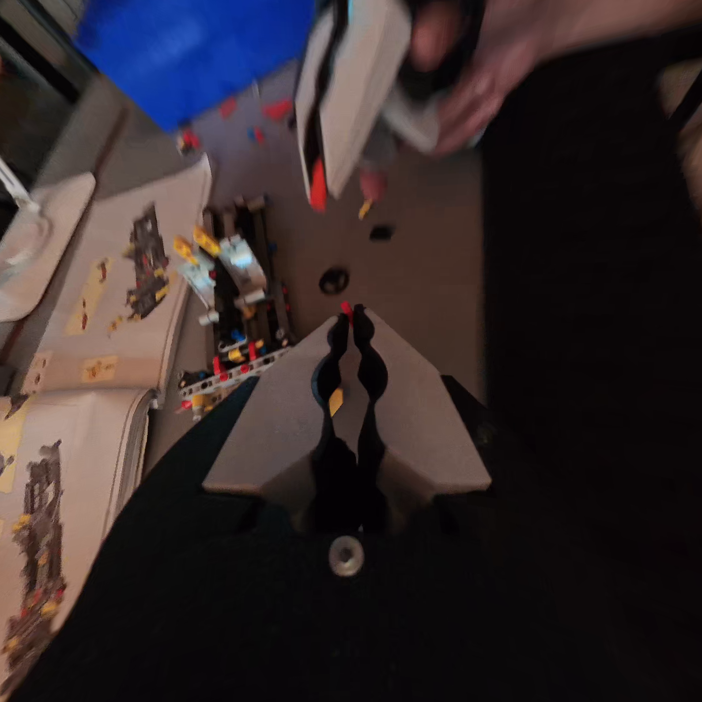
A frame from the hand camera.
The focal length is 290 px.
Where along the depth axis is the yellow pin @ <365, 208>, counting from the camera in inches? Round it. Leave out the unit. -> 9
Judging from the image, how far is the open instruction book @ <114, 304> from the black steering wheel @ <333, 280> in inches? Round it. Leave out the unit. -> 9
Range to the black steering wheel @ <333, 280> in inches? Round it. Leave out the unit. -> 9
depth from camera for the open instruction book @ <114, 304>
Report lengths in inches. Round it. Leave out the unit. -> 12
